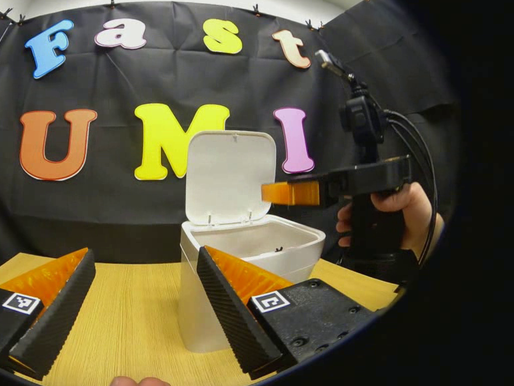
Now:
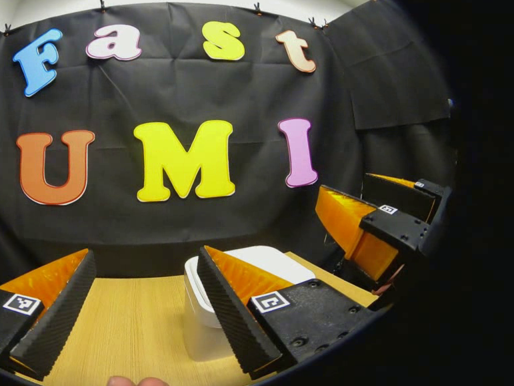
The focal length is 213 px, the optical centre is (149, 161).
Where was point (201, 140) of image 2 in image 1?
[198, 122]
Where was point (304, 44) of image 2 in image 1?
[299, 42]
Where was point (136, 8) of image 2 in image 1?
[143, 5]
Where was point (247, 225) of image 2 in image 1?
hidden
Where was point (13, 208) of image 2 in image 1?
[9, 183]
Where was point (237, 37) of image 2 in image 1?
[236, 34]
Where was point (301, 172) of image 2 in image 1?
[297, 159]
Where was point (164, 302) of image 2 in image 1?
[157, 285]
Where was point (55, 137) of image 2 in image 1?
[58, 115]
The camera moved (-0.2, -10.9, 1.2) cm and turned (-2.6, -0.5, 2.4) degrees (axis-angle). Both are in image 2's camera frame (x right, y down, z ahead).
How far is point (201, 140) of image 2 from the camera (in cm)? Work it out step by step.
In image 1: (198, 122)
Lens distortion: too large to triangulate
Estimated depth ~ 66.9 cm
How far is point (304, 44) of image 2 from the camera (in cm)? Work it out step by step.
In image 1: (299, 42)
Lens distortion: too large to triangulate
Estimated depth ~ 63.6 cm
